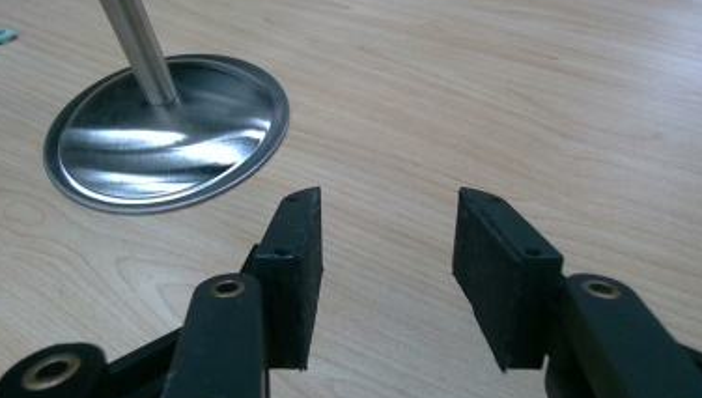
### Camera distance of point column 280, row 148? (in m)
Somewhere near 0.245 meters.

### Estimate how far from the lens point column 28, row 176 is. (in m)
Approximately 0.230 meters.

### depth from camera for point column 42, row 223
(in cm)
21.0 centimeters, roughly.

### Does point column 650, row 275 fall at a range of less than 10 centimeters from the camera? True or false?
false

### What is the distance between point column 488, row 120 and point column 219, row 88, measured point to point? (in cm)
That's roughly 17.8 centimeters.

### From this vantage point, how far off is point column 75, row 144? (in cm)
Somewhere near 24.0 centimeters.

